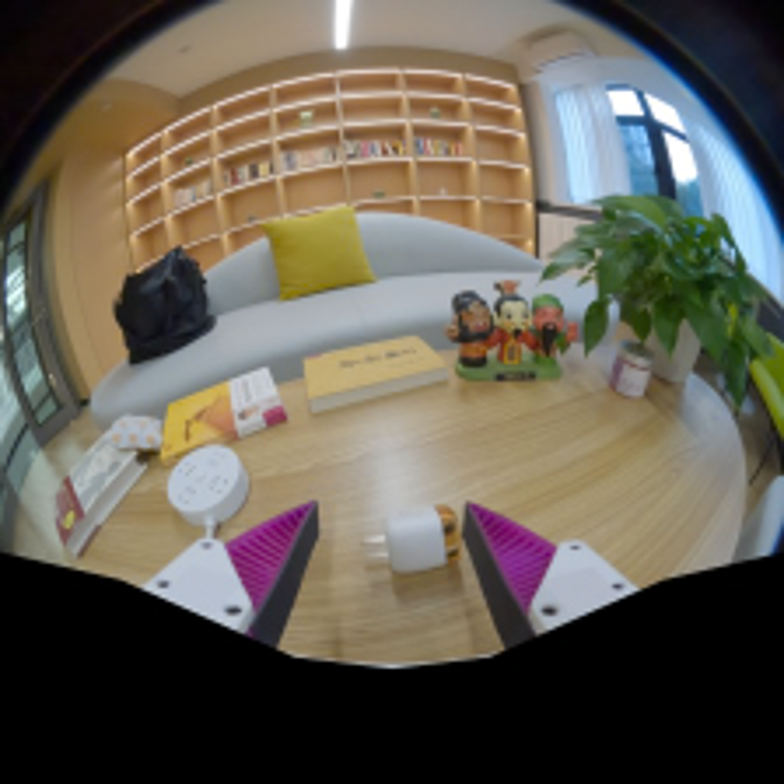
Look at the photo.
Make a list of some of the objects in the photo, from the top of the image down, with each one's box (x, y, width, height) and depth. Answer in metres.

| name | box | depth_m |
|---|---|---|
| yellow pillow | [262, 206, 112, 95] | 1.097 |
| light gray sofa | [91, 214, 504, 216] | 1.261 |
| black bag | [116, 248, 101, 116] | 0.730 |
| colorful figurine | [486, 280, 46, 84] | 0.400 |
| colorful figurine | [444, 290, 50, 78] | 0.406 |
| colorful figurine | [525, 294, 53, 66] | 0.405 |
| yellow book | [304, 336, 144, 77] | 0.451 |
| small glass jar | [609, 340, 45, 59] | 0.341 |
| yellow book | [161, 368, 126, 98] | 0.398 |
| round white power strip | [168, 444, 80, 92] | 0.264 |

